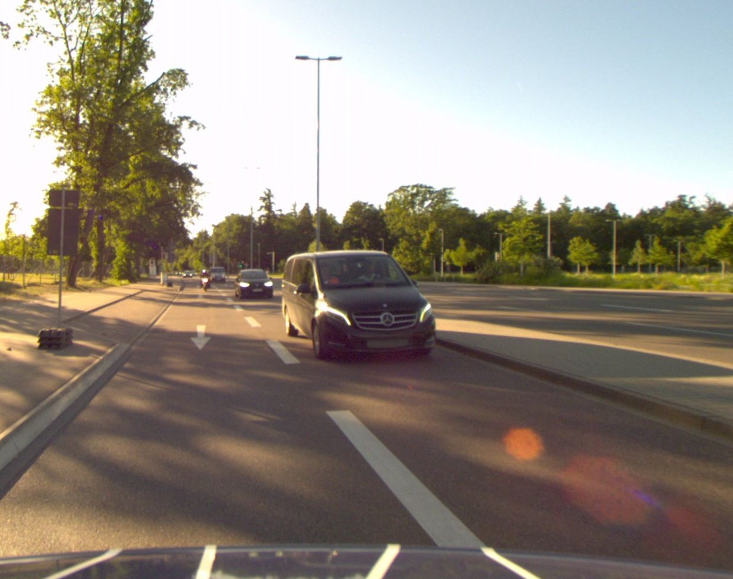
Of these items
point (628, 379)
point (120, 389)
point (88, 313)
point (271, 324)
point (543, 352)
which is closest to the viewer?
point (120, 389)

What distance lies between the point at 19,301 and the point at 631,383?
2076cm

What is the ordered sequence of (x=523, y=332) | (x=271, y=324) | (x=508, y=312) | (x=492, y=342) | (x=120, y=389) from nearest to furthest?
(x=120, y=389) → (x=492, y=342) → (x=523, y=332) → (x=271, y=324) → (x=508, y=312)

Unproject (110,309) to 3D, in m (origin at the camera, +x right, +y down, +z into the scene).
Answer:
(-10.13, 0.83, 19.67)

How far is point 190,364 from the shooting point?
9.27 metres

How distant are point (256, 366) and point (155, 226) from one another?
54317 mm

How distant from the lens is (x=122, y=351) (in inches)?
390

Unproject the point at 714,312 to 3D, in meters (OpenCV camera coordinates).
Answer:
(10.21, 0.68, 20.76)

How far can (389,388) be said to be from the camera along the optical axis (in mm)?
7777

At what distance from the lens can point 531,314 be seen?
19161mm

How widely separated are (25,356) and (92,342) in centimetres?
273

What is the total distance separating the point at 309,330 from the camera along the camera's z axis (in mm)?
9813

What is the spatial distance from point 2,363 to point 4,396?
2.44 metres

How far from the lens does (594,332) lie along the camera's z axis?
14.6 m

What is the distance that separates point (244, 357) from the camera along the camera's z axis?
1008cm

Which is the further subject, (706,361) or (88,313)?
(88,313)

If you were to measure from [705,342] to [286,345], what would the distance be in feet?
27.1

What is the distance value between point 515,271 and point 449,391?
44113 millimetres

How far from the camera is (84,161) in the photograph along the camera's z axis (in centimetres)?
3038

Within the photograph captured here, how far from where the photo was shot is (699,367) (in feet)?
32.3

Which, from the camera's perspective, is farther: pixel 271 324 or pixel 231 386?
pixel 271 324

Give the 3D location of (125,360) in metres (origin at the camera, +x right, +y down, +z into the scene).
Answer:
(-4.62, 1.39, 9.60)

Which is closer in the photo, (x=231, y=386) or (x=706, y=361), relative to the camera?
(x=231, y=386)
